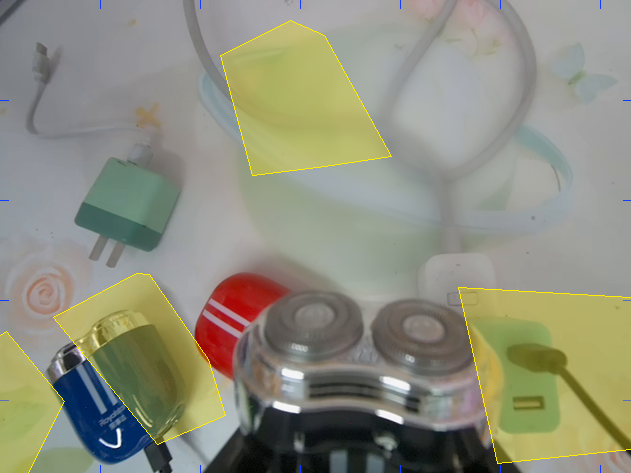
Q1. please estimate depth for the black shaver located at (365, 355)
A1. ~6.0cm

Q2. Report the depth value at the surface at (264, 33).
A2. ~25.9cm

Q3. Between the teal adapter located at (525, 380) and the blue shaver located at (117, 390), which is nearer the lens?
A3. the teal adapter

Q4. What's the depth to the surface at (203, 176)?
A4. ~24.0cm

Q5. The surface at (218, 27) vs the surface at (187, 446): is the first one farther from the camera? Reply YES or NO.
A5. YES

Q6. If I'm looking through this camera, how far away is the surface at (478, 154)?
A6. ~20.9cm

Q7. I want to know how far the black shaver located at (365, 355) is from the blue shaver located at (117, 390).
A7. ~17.7cm

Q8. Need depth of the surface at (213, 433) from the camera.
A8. ~20.1cm

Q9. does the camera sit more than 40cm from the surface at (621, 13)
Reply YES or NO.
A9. NO

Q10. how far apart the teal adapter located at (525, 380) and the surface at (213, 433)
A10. ~17.9cm

